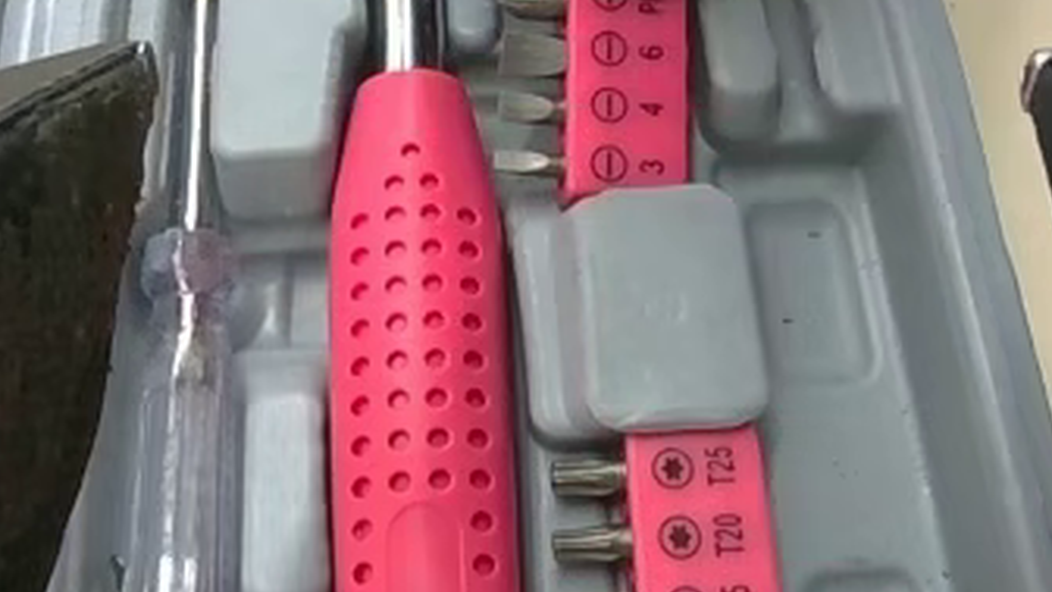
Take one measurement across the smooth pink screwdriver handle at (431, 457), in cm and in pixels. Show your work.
Physical size ≈ 2.0 cm
Edge pixels: (333, 460), (511, 456)
Size in pixels = sqrt((511 - 333)^2 + (460 - 456)^2) = 178 px
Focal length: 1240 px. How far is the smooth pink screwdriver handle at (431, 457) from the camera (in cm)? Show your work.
Depth = focal length * physical size / size in pixels = 1240 * 2.0 / 178 = 13.9 cm
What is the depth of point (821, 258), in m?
0.17
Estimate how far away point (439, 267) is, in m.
0.14
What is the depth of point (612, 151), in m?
0.15
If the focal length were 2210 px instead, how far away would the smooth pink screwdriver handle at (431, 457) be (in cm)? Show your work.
Depth = focal length * physical size / size in pixels = 2210 * 2.0 / 178 = 24.8 cm
